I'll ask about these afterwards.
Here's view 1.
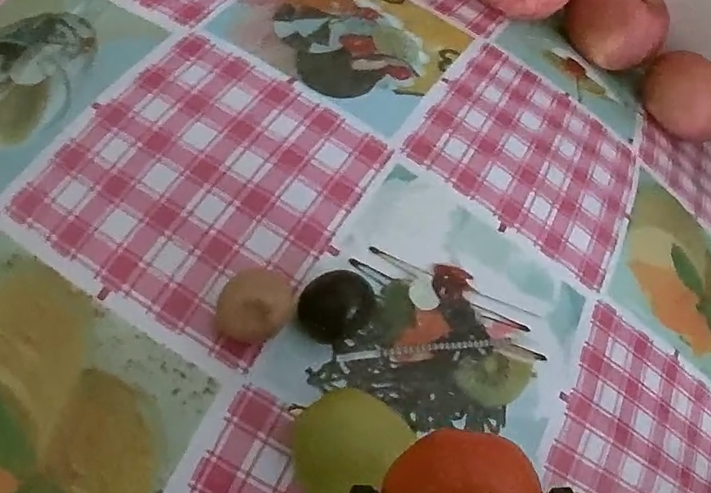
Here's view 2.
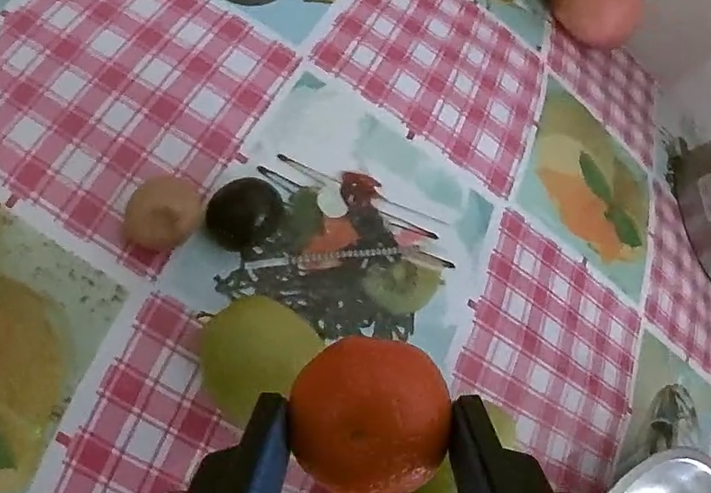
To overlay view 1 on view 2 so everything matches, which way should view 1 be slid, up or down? Up
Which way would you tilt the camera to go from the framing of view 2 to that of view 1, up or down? Up
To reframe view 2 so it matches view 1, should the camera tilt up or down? Up
